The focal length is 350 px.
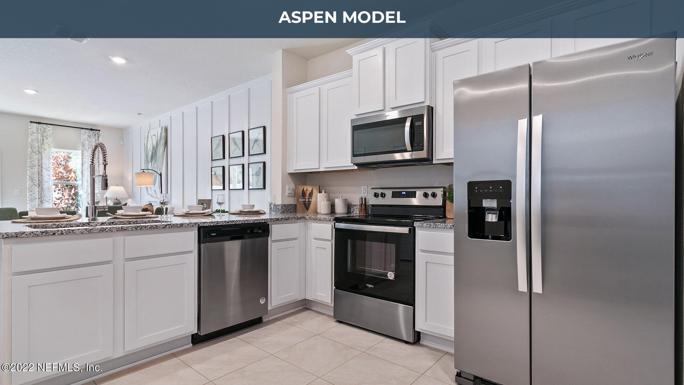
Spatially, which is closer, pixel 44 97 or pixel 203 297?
pixel 203 297

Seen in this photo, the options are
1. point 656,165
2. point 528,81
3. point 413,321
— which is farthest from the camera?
point 413,321

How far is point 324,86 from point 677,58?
101 inches

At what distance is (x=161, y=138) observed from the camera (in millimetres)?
6773

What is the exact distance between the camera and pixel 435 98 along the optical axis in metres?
2.73

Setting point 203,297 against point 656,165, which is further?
point 203,297

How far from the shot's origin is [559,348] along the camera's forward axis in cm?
169

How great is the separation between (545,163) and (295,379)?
6.02 ft

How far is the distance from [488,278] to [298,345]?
1.44m

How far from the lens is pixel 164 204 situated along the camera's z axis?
2799mm

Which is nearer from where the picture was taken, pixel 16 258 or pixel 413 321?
pixel 16 258

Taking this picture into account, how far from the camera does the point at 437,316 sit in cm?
239

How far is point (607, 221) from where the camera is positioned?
5.19 feet

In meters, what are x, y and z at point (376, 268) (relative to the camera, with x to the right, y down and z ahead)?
(0.27, 0.59, 2.72)

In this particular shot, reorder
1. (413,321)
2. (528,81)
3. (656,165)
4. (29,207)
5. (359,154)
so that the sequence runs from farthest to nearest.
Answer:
(29,207), (359,154), (413,321), (528,81), (656,165)

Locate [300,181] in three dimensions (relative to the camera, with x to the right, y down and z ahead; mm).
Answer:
(-470, -126, 3904)

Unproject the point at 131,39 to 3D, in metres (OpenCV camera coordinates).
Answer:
(-2.14, -1.56, 3.54)

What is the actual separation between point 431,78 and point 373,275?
1.62 m

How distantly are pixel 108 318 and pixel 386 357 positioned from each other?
1749mm

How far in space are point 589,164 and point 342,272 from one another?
6.38 ft

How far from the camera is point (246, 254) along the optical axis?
109 inches

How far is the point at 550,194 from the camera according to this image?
67.7 inches

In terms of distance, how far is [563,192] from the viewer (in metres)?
1.69
